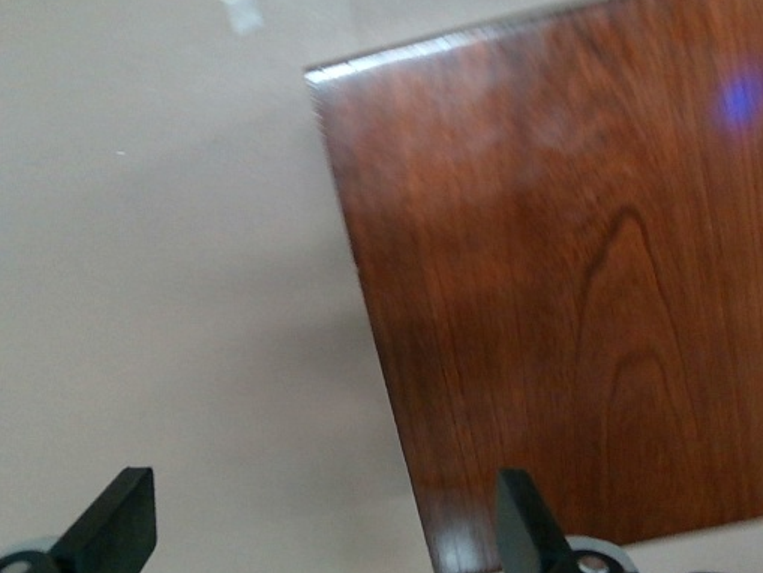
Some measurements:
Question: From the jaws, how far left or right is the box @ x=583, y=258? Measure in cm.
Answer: 13.7cm right

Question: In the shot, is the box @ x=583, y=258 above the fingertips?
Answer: yes

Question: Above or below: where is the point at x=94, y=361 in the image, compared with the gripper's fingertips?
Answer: above

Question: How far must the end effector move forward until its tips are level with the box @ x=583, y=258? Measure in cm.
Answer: 17.4cm

